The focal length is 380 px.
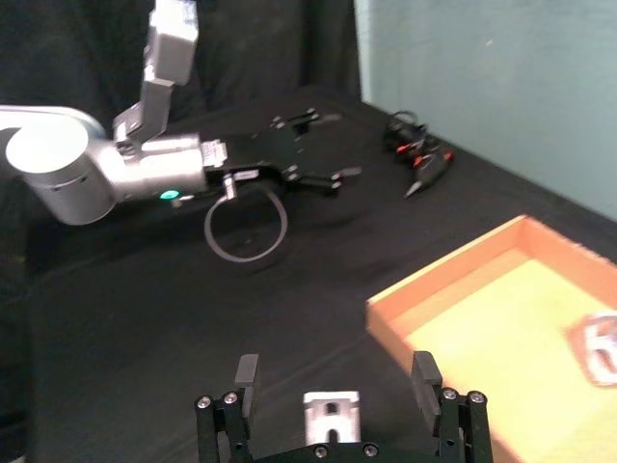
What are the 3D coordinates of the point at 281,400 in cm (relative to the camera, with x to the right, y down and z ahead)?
(-2.0, 13.3, 29.9)

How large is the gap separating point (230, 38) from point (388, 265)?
2.111 ft

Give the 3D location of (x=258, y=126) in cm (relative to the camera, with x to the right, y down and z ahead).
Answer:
(-8.8, -19.1, 68.8)

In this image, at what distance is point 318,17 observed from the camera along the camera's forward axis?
2.922ft

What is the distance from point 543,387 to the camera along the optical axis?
0.291m

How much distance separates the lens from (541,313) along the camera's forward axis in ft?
1.120

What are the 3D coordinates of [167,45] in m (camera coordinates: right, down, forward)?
(-0.089, -0.118, 0.239)

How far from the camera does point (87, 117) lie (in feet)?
1.093

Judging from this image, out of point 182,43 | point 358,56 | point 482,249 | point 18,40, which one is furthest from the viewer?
point 358,56

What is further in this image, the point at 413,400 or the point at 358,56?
the point at 358,56

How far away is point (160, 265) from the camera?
0.422 m

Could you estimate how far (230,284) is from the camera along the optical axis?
0.395 meters

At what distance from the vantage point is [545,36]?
26.24 inches

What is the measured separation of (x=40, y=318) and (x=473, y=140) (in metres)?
0.886

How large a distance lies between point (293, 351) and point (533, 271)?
253 millimetres

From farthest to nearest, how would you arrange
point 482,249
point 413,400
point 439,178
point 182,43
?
point 439,178 > point 482,249 > point 413,400 > point 182,43

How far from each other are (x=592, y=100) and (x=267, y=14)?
643 mm

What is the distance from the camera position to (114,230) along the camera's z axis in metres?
0.477

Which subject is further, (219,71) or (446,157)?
(219,71)

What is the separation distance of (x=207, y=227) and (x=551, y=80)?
26.99 inches

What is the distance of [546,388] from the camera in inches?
11.43

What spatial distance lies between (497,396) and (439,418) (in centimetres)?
19.9

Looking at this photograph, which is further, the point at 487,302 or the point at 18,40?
the point at 18,40
